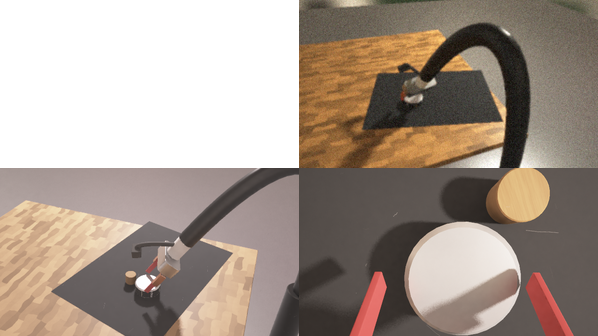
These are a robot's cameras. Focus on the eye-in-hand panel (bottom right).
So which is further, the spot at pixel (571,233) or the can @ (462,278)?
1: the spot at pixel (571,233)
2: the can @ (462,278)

1: the spot at pixel (571,233)

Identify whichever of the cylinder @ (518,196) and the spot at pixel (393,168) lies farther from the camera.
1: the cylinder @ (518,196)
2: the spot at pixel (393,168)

2: the spot at pixel (393,168)

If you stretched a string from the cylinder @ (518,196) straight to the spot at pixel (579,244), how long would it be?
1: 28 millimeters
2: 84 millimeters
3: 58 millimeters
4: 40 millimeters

2: 84 millimeters

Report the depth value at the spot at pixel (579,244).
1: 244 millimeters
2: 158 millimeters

2: 158 millimeters

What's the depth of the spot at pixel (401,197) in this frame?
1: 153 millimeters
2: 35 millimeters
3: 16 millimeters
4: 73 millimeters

1: 153 millimeters

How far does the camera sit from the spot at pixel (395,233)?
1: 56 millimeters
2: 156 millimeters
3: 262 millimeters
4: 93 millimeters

2: 156 millimeters

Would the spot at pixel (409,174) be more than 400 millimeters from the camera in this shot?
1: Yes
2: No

2: No

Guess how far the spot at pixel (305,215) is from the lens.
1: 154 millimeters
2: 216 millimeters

1: 154 millimeters

